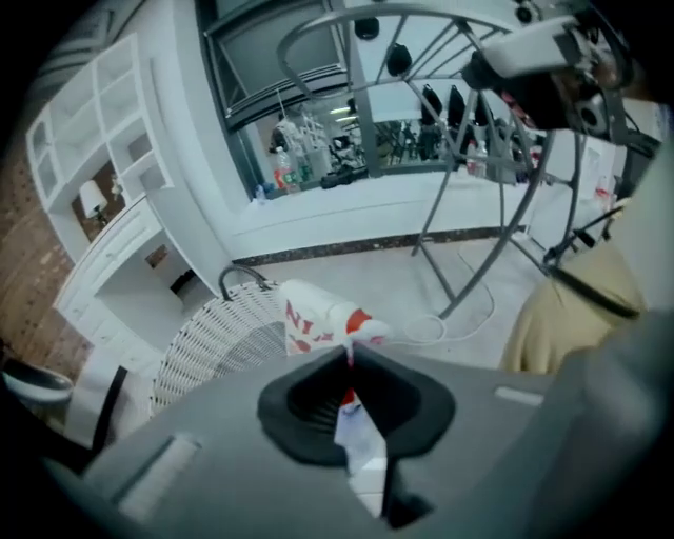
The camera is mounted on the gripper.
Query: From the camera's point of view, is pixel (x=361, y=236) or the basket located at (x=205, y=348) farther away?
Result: pixel (x=361, y=236)
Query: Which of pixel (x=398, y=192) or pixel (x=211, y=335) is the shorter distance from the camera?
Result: pixel (x=211, y=335)
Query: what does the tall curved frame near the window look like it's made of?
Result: it looks like it's made of metal.
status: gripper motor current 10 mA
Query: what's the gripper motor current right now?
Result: the gripper motor current is 10 mA.
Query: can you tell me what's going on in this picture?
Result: a gripper is holding a white and red item near a woven basket, in a room with white shelves, a metal frame and a window sill with bottles on it.
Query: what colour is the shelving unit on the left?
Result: white
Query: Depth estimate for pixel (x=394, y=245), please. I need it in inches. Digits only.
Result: 38.2
